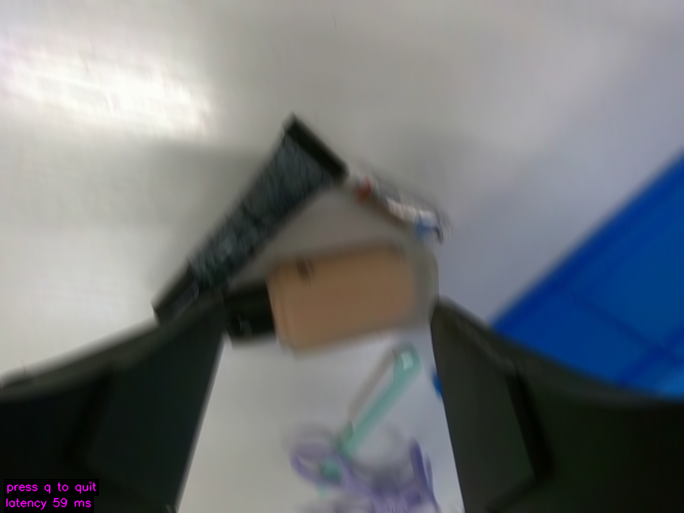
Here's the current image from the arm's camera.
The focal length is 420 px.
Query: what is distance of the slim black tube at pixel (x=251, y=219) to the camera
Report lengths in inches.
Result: Roughly 6.4 inches.
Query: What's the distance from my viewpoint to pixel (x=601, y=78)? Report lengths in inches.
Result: 7.3 inches from the camera.
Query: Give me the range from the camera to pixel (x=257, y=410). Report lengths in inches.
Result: 8.5 inches or so.
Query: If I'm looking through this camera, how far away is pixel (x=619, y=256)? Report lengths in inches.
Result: 7.9 inches from the camera.
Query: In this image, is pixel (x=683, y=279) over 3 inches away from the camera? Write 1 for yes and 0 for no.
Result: 1
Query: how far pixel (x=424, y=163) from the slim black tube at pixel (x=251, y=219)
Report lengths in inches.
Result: It's about 3.1 inches.
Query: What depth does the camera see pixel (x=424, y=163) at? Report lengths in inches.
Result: Estimated at 7.3 inches.
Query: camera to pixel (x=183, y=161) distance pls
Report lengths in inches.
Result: I'd estimate 6.5 inches.
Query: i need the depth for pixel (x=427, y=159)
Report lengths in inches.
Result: Roughly 7.2 inches.
